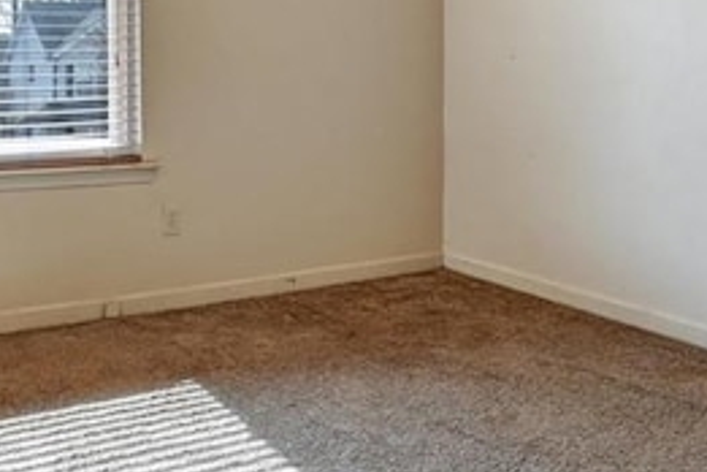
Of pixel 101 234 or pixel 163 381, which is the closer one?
pixel 163 381

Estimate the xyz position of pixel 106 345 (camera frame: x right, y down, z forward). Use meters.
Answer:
(-0.89, 0.39, 3.35)

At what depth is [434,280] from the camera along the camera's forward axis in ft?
14.3

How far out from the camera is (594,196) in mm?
3803

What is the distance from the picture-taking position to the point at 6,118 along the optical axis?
3.39 metres

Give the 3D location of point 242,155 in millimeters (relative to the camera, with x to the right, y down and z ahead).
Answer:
(-480, -348, 3927)

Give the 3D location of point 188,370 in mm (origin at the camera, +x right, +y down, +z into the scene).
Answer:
(-555, 439, 3125)

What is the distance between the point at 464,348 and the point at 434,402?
1.83 ft

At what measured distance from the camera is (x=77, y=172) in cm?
351

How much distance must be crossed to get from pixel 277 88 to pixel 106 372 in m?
1.49

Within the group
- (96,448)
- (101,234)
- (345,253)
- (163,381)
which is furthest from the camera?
(345,253)

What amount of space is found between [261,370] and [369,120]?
1.54 meters

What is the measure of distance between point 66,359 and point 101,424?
0.60m

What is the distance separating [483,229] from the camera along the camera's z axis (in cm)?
436

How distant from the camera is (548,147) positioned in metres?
3.97

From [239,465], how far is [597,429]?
100 centimetres

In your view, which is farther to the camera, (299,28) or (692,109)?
(299,28)

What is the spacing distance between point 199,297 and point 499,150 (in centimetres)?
149

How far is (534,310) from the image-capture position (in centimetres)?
389

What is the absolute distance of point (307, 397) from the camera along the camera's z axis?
2.90 meters

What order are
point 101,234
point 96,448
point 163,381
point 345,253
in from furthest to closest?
point 345,253 → point 101,234 → point 163,381 → point 96,448

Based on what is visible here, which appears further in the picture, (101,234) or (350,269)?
(350,269)

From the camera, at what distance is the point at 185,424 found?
2.67m
